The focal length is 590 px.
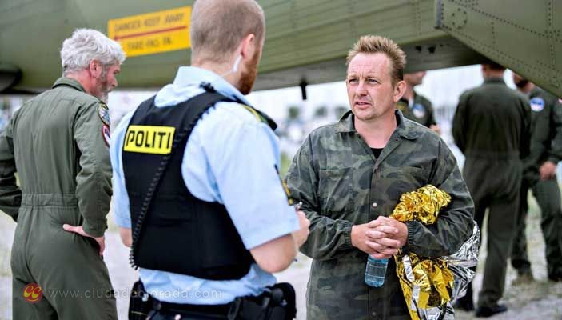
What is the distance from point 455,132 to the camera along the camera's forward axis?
214 inches

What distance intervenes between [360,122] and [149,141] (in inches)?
50.1

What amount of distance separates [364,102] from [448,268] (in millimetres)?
827

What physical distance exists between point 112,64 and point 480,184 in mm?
3508

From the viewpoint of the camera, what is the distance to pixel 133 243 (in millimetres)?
1719

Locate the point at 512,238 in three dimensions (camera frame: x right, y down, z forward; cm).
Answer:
(210, 71, 532)

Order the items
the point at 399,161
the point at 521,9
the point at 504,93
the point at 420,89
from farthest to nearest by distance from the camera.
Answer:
the point at 420,89
the point at 504,93
the point at 521,9
the point at 399,161

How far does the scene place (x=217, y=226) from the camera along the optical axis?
1590 millimetres

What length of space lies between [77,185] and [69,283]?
48 cm

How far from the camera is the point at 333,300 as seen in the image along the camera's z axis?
254cm

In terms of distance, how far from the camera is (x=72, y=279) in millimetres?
2842

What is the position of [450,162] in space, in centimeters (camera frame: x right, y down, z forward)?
(76, 1, 264)

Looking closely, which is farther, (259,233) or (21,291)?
(21,291)

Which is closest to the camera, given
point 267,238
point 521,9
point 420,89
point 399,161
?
point 267,238

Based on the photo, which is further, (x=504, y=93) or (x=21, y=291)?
(x=504, y=93)

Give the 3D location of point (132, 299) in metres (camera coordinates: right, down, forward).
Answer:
(-0.45, 0.42, 1.79)

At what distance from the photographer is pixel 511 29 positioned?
136 inches

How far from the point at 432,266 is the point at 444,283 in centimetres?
8

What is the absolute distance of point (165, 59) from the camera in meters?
5.55

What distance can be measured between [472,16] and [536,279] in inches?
149

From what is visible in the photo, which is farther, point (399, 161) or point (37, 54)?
point (37, 54)

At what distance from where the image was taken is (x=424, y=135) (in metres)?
2.64

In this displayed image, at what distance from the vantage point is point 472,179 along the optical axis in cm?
529
